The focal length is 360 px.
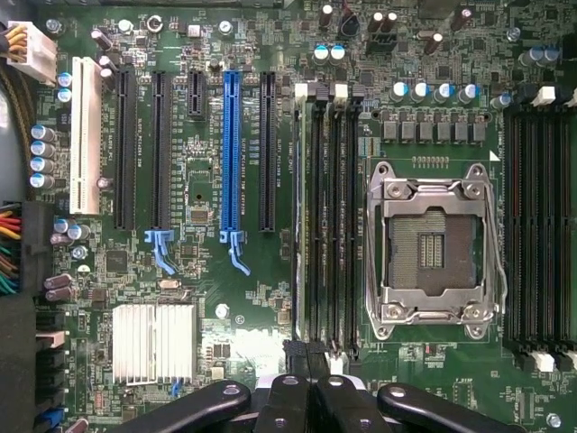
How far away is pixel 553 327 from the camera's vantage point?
20.6 centimetres

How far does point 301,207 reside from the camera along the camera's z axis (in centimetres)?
20.4

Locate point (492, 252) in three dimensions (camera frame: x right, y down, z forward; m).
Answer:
(0.120, 0.018, 0.207)

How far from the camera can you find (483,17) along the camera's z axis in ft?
0.689

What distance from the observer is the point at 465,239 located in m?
0.205

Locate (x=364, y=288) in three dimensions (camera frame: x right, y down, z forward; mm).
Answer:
(45, 39, 206)

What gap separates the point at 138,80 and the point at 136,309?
5.21 inches

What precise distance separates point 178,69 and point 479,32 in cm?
18.0

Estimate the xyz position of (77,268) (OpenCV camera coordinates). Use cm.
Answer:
(-12.2, 2.8, 20.4)

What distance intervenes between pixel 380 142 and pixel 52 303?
8.37 inches

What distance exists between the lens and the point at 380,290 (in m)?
0.205

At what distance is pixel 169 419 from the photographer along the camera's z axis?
79 mm

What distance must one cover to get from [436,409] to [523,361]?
5.68 inches

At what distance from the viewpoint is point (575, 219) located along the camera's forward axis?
20.8cm

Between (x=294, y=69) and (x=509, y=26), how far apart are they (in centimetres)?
13.2

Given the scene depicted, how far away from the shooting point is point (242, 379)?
0.674 ft

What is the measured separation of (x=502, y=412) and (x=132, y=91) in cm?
28.6

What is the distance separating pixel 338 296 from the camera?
205 millimetres
